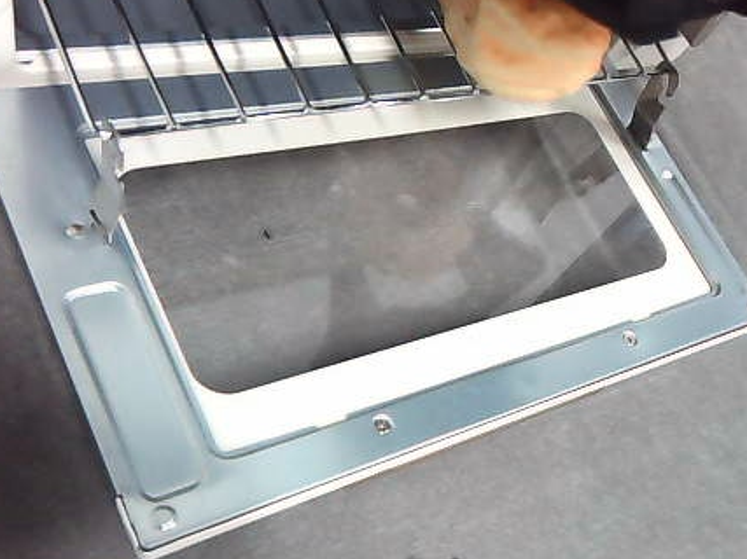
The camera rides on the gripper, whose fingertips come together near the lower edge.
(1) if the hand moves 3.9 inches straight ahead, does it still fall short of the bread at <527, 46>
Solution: yep
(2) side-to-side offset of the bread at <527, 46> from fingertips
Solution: It's 1.2 inches right.
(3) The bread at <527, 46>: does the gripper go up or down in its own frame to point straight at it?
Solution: Go up.
